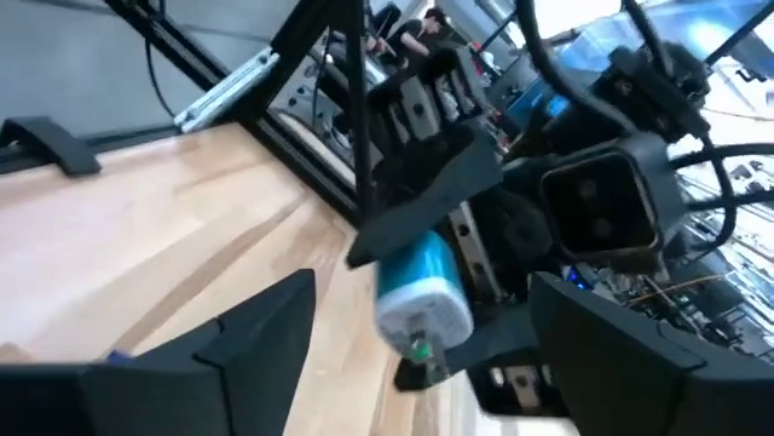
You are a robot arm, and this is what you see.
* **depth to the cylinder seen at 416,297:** 126mm
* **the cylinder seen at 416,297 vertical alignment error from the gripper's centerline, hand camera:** 11mm down
